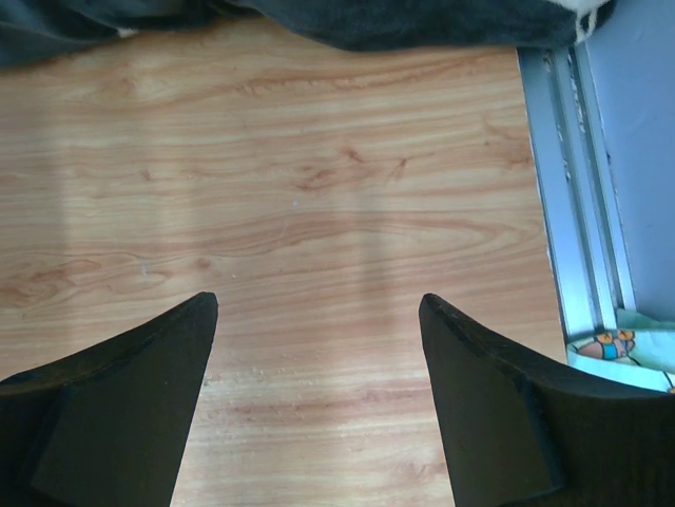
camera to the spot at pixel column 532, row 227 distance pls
0.312 m
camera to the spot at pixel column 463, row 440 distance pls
0.102 m
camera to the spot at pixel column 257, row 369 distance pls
0.305 m
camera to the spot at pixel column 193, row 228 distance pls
0.315 m
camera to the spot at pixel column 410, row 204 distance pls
0.315 m
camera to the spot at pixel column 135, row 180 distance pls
0.319 m
